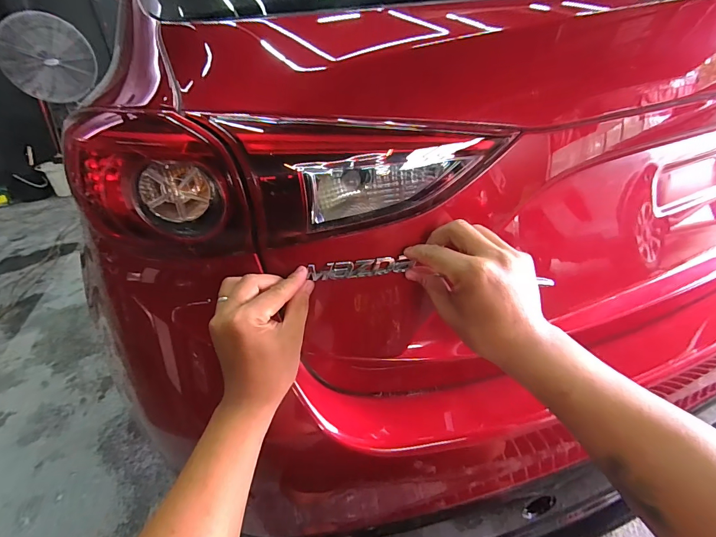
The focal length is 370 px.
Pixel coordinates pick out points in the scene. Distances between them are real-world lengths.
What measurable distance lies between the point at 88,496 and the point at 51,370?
834 mm

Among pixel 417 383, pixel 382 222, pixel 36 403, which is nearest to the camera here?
pixel 382 222

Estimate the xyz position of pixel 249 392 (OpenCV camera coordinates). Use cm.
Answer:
(-9.6, 10.9, 33.1)

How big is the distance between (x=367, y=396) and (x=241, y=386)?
18.5 cm

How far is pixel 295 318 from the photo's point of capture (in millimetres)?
370

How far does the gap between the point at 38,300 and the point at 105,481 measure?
1.636 m

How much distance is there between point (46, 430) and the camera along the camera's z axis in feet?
4.314

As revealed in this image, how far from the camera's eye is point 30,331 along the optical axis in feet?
6.296

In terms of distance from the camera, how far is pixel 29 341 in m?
1.836

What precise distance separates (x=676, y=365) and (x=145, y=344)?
2.441 feet

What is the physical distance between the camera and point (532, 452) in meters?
0.529

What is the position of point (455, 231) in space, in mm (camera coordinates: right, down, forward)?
(89, -34, 342)

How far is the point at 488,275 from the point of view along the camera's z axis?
30.8cm

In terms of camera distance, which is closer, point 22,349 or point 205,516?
point 205,516

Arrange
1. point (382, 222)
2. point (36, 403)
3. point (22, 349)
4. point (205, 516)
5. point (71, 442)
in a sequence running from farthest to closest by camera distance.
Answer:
point (22, 349) → point (36, 403) → point (71, 442) → point (382, 222) → point (205, 516)

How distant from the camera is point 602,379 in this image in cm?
29.0

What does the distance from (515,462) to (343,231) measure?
41.5cm

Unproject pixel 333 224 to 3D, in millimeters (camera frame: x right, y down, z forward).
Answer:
(-25, -46, 390)

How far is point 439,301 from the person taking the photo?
0.357 meters

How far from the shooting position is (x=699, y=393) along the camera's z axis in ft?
1.739

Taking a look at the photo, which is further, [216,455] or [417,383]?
[417,383]
